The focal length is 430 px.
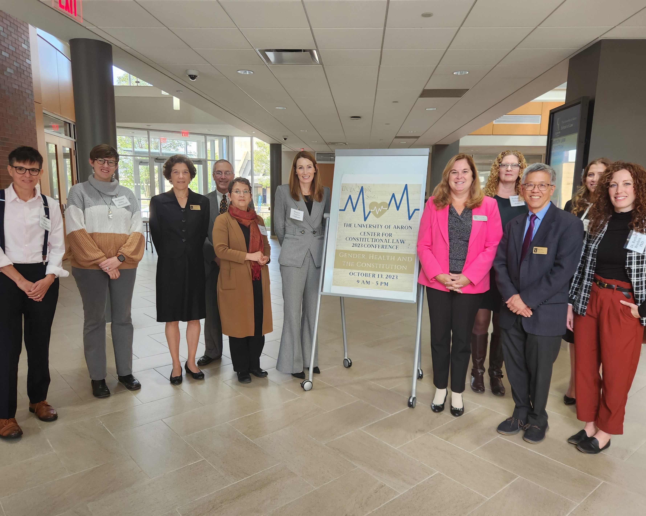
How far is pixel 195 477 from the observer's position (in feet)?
7.20

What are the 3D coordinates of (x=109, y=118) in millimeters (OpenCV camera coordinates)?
(-2367, -1543, 4762)

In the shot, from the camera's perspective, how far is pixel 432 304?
2854 mm

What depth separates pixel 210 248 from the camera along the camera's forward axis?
3.54m

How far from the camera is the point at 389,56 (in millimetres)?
4984

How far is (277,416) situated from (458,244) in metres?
1.62

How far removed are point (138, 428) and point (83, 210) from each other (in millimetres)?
1458

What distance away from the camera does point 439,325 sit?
112 inches

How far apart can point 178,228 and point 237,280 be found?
0.57 metres

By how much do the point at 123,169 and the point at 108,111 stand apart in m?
10.5

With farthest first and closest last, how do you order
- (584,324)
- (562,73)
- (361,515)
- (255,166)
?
1. (255,166)
2. (562,73)
3. (584,324)
4. (361,515)

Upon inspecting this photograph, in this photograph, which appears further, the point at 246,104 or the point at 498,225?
the point at 246,104

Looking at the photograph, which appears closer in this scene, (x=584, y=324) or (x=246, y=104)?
(x=584, y=324)

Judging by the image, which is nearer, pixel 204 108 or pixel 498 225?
pixel 498 225

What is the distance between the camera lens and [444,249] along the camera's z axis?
2.76 meters

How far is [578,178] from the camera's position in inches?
179

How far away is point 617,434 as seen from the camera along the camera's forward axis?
244cm

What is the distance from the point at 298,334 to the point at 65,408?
1.66m

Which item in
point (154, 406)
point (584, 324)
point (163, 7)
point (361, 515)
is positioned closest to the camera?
point (361, 515)

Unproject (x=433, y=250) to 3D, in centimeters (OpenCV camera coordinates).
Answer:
(73, -5, 283)

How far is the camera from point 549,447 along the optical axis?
2.50 meters

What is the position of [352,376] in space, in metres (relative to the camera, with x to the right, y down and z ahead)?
(0.24, 0.96, 3.48)

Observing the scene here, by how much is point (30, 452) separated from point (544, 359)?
9.70 feet
